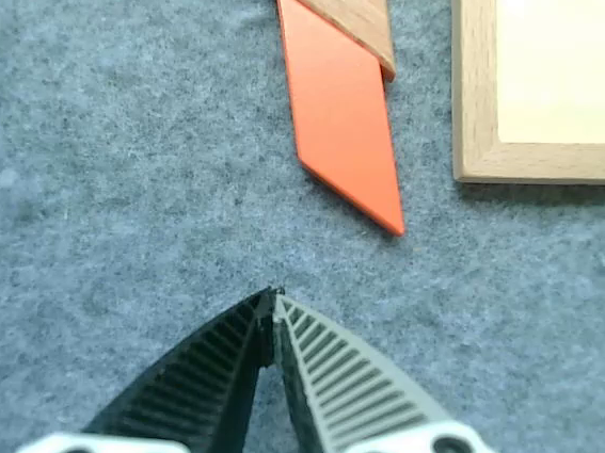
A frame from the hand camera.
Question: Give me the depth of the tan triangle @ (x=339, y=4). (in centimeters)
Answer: Roughly 13cm.

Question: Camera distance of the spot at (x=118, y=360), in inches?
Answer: Around 5in.

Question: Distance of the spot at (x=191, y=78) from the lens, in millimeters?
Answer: 139mm or so.

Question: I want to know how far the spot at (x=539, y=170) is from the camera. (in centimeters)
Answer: Its depth is about 13cm.

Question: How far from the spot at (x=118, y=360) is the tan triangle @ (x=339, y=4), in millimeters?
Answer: Close to 114mm.

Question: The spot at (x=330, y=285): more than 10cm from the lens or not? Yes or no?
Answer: Yes

